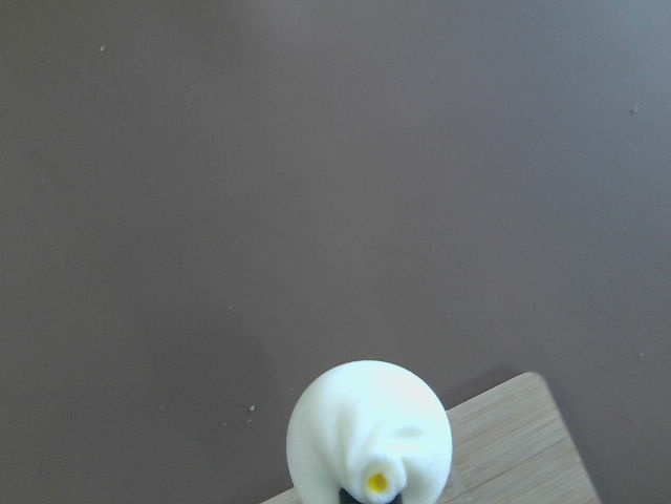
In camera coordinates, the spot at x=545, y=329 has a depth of twenty-seven centimetres.
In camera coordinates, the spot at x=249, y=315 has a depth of twenty-six centimetres.
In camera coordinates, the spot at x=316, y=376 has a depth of twenty-six centimetres.
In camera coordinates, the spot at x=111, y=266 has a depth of twenty-six centimetres.
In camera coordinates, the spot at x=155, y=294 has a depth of twenty-six centimetres.
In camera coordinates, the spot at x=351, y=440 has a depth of fourteen centimetres.
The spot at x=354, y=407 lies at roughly fifteen centimetres from the camera.
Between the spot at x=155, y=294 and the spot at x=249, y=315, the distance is five centimetres.
